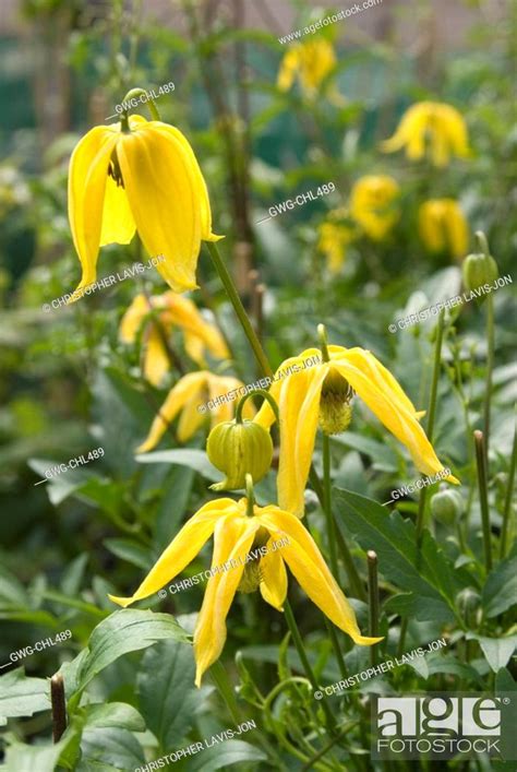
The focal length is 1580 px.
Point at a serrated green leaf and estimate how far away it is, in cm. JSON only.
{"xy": [123, 640], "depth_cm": 37.5}
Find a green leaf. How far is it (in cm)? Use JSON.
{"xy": [398, 550], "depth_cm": 41.5}
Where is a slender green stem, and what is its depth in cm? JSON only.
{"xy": [430, 437], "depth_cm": 41.2}
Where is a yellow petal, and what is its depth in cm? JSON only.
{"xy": [220, 588], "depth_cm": 36.6}
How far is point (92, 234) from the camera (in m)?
0.382
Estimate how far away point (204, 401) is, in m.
0.531
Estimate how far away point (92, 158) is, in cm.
38.1
